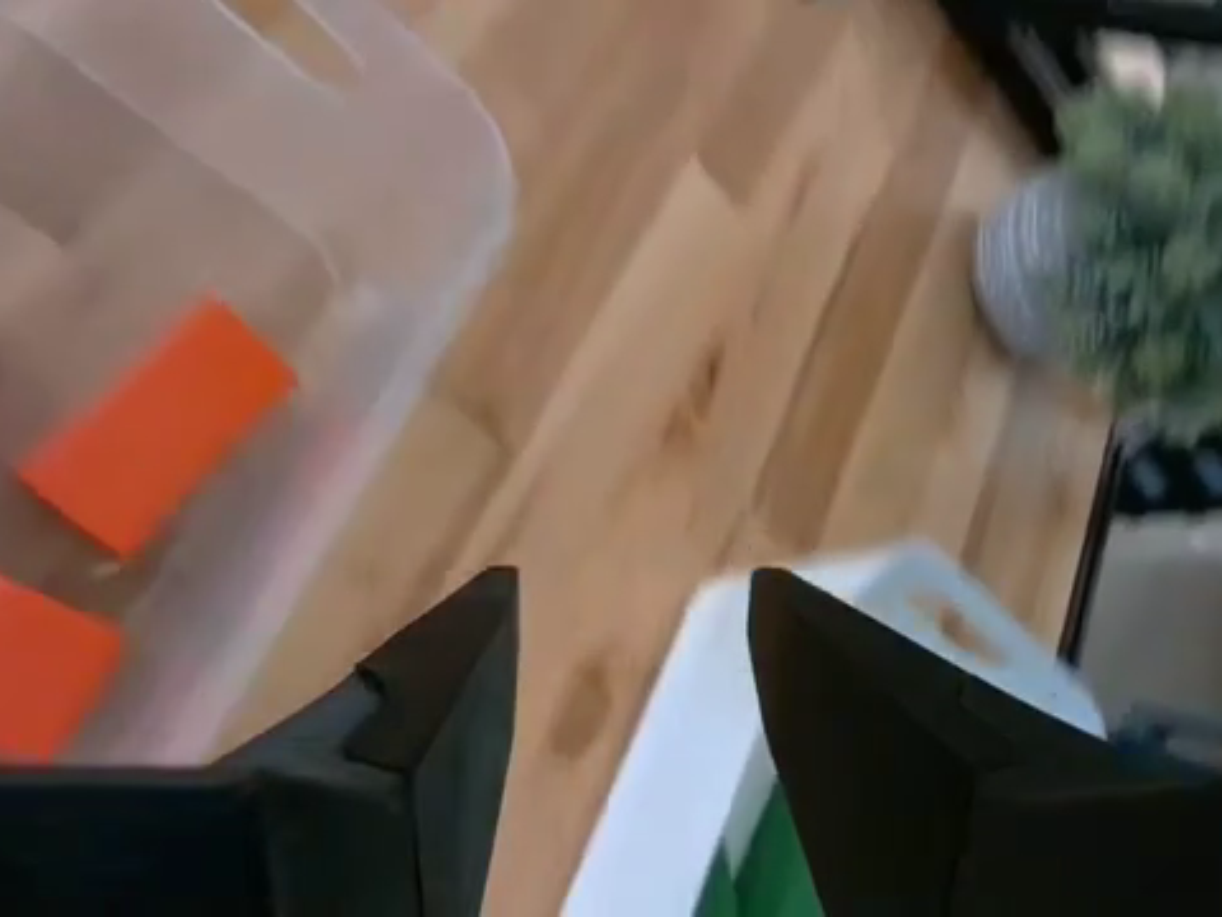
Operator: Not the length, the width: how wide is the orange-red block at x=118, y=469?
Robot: 2.6 cm
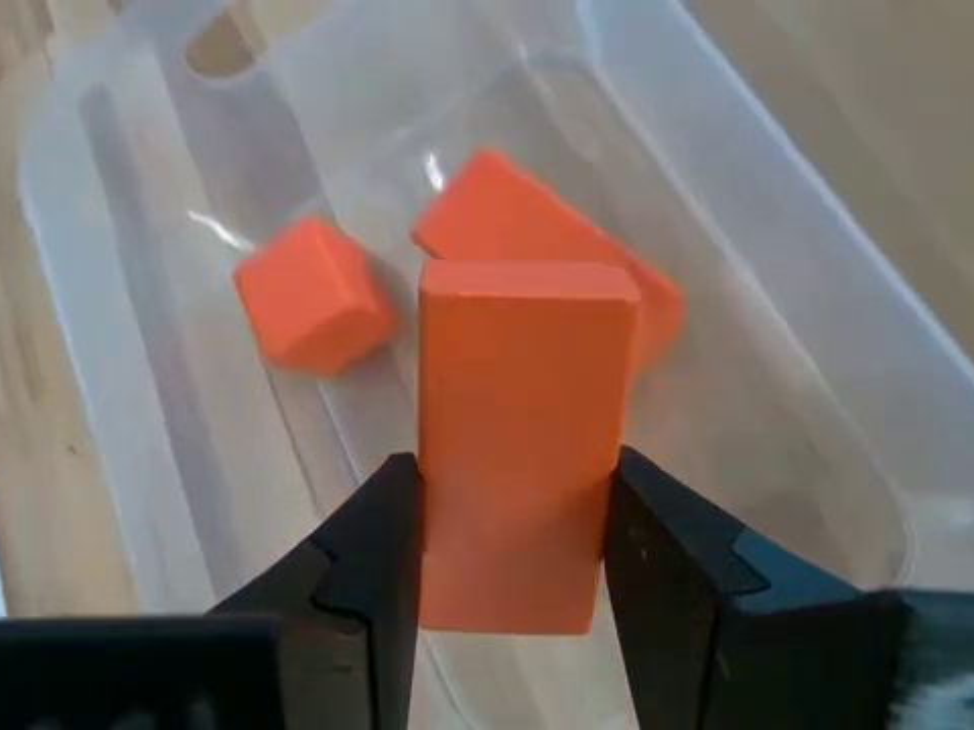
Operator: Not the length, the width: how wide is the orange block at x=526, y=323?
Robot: 2.8 cm
